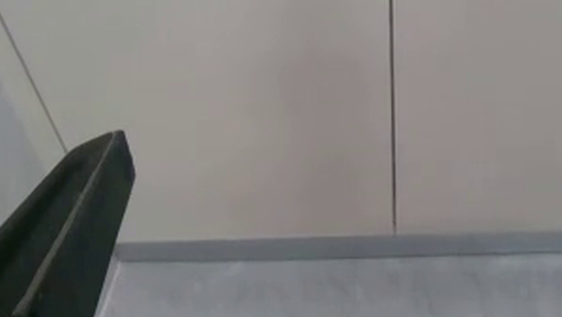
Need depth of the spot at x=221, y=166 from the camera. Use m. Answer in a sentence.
I'd estimate 0.791 meters.
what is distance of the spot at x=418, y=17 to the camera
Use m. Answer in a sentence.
That's 0.620 meters.
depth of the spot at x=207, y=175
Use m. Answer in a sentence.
It's about 0.804 meters away.
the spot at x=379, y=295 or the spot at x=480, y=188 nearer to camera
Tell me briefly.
Should be the spot at x=480, y=188.
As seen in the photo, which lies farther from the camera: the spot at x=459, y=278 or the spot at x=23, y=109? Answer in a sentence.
I'd go with the spot at x=459, y=278.
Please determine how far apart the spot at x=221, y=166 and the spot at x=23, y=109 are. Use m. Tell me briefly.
~0.248 meters
